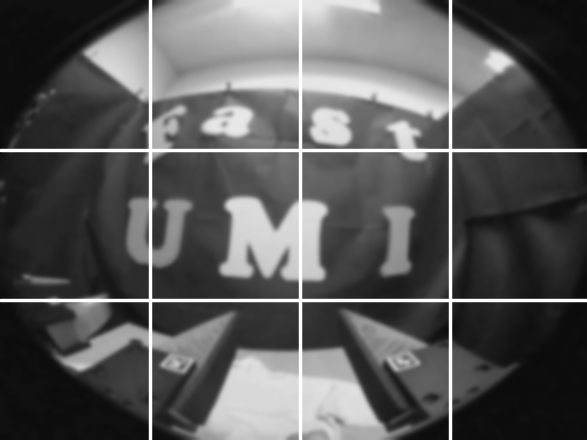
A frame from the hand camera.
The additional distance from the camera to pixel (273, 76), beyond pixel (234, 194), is 0.218 meters.
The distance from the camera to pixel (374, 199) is 0.734 meters.
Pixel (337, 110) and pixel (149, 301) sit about 1.291 meters from each other.
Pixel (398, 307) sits 0.653 meters from the camera.
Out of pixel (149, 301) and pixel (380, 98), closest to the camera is pixel (149, 301).
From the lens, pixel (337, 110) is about 0.855 meters away.
